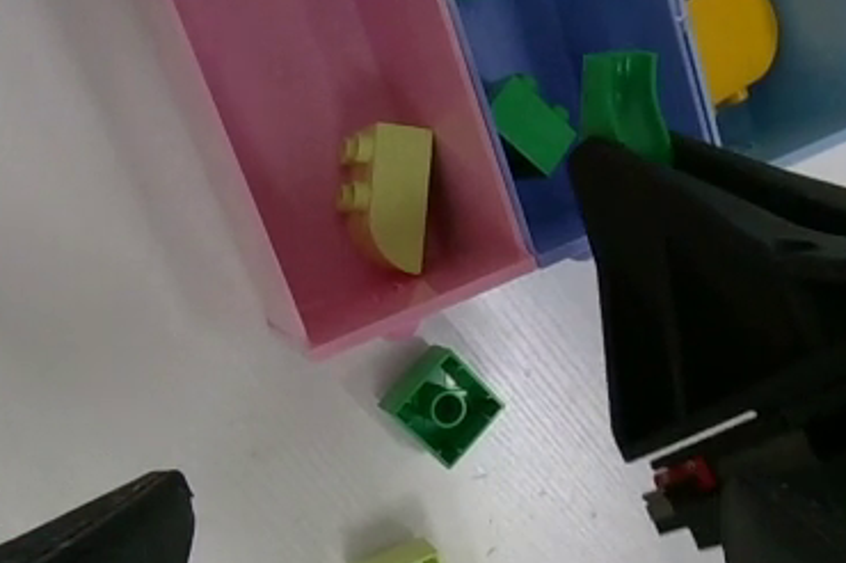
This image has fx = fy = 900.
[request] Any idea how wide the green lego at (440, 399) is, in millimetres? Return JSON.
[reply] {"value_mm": 35}
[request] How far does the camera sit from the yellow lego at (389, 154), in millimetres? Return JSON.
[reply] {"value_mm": 288}
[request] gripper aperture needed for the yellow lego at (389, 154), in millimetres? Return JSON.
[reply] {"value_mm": 29}
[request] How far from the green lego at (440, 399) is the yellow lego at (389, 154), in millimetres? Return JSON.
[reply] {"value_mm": 90}
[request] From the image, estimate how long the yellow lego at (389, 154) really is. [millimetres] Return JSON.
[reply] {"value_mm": 44}
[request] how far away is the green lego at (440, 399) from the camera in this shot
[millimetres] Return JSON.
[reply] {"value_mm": 330}
